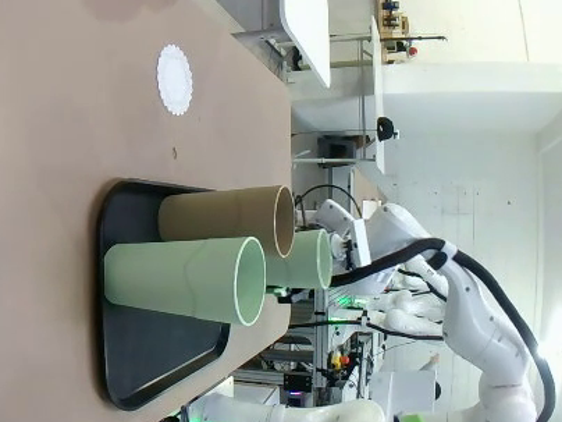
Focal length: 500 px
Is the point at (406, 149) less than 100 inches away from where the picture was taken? no
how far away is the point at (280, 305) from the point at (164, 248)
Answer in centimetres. Roughly 70.2 centimetres.
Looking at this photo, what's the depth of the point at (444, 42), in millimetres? It's 3961 millimetres away.
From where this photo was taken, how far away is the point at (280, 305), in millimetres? 1139 millimetres, roughly.
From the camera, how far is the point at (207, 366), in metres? Maybe 0.763 metres.
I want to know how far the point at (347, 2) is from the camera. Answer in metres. Maybe 3.933 metres.
